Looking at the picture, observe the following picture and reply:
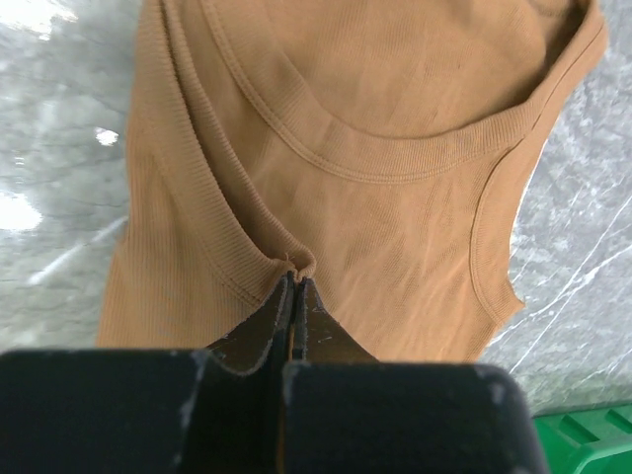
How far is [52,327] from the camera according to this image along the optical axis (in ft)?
0.537

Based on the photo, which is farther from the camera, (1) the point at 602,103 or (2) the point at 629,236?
(2) the point at 629,236

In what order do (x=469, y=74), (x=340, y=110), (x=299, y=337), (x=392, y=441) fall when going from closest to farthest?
(x=392, y=441) → (x=299, y=337) → (x=340, y=110) → (x=469, y=74)

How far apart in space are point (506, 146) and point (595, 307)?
0.915ft

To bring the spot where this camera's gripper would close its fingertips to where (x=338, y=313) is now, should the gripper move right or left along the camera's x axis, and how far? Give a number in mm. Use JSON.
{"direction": "right", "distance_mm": 20}

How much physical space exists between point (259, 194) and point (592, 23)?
205 millimetres

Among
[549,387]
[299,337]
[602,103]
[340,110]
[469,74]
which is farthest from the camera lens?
[549,387]

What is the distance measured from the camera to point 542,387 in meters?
0.414

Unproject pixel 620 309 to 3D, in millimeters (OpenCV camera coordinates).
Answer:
(340, 78, 425)

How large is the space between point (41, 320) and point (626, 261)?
0.483 metres

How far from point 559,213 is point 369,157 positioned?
0.195 metres

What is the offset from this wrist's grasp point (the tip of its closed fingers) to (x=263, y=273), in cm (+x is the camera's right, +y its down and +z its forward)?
(-1.5, -0.4, 1.1)

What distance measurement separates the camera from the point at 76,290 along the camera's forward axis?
0.533 ft

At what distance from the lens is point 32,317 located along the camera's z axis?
0.520 ft

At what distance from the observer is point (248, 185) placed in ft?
0.531

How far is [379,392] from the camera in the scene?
32mm

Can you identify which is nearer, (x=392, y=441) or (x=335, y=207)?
(x=392, y=441)

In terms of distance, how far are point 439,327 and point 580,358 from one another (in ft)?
0.888

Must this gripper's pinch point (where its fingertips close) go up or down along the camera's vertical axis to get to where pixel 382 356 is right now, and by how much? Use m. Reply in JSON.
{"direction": "down", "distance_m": 0.061}

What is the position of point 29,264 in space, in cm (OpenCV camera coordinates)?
(-11.2, 1.0, 15.0)

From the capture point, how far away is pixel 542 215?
11.39 inches

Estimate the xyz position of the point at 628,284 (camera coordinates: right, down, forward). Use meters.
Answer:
(0.336, 0.049, 0.409)

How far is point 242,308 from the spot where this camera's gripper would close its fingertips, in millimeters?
33

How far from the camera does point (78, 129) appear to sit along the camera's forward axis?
14.0 centimetres

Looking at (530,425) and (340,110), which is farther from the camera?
(340,110)

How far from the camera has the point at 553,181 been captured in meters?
0.278

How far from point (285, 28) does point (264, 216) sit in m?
0.077
